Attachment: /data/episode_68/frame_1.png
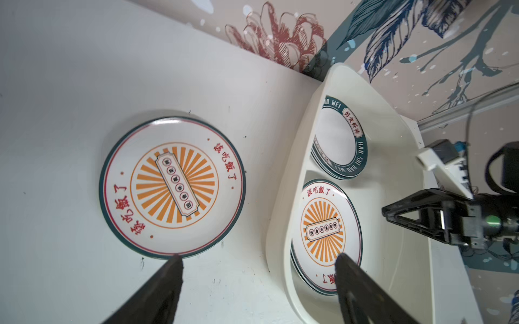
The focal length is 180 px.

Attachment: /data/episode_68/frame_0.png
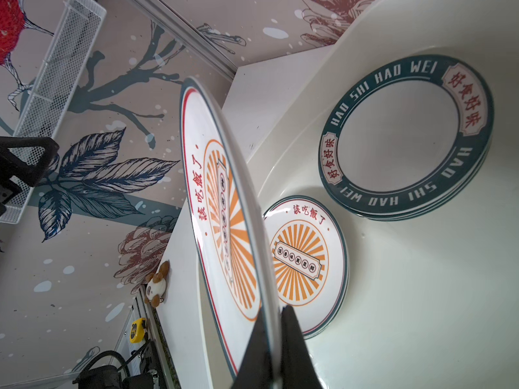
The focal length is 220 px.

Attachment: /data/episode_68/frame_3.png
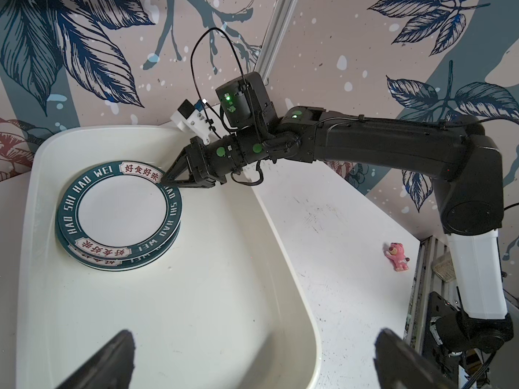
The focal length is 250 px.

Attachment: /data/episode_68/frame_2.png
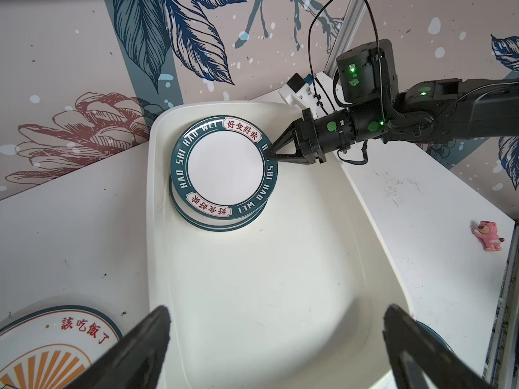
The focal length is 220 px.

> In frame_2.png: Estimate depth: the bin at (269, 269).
Maybe 0.371 m.
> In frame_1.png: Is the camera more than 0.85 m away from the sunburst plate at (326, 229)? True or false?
False
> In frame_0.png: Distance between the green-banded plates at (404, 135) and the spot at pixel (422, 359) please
0.211 m
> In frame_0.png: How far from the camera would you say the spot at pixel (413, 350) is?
0.198 m or so.
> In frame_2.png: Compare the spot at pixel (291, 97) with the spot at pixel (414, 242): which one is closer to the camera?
The closer one is the spot at pixel (291, 97).
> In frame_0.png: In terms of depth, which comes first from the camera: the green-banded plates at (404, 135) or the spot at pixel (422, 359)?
The spot at pixel (422, 359) sits closer.
